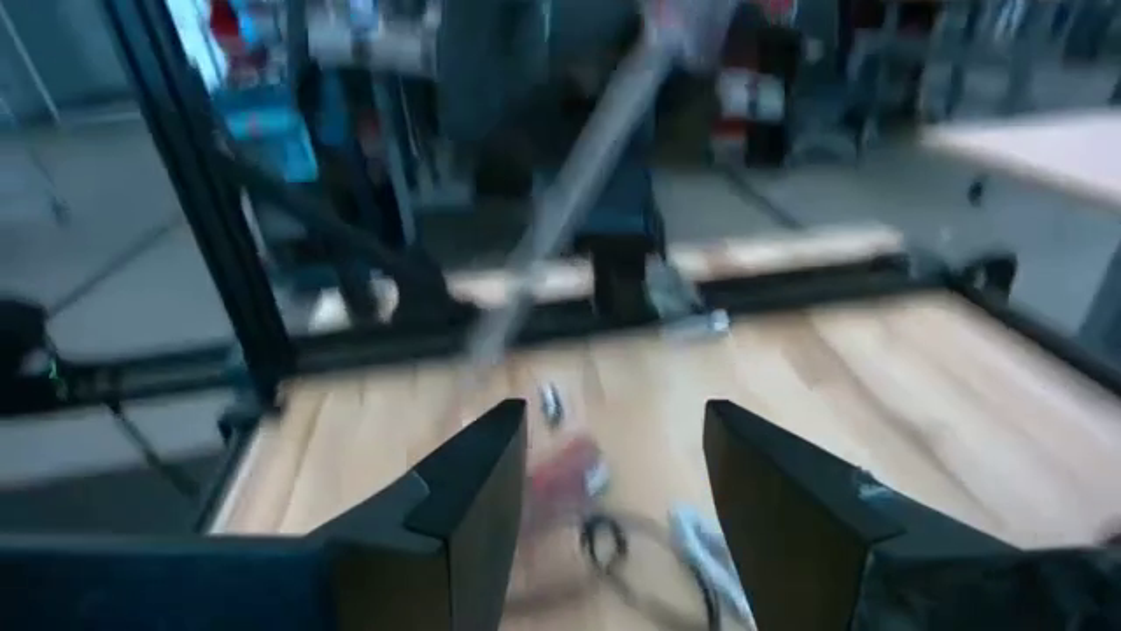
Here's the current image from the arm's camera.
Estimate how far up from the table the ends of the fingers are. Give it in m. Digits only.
0.248
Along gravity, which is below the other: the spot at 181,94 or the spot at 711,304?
spot at 711,304
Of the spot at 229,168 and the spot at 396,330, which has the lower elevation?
spot at 396,330
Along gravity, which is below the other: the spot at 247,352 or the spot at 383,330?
spot at 383,330
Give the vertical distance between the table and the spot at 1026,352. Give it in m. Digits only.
0.000
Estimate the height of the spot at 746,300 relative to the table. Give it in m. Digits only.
0.019
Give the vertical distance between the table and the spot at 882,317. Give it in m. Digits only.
0.000
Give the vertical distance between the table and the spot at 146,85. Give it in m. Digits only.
0.282
